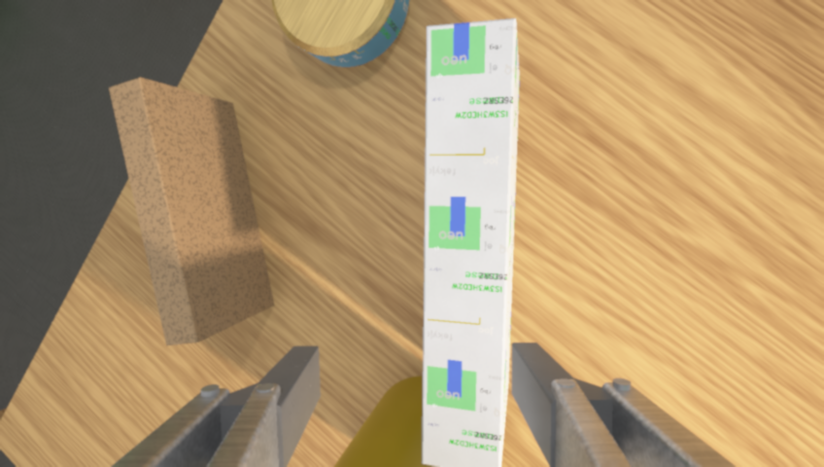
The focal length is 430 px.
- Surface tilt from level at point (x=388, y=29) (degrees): 90
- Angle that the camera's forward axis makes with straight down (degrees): 16
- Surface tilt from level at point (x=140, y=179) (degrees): 0
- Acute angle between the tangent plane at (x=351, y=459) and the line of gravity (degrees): 1
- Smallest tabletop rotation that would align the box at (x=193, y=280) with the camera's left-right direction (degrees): 79
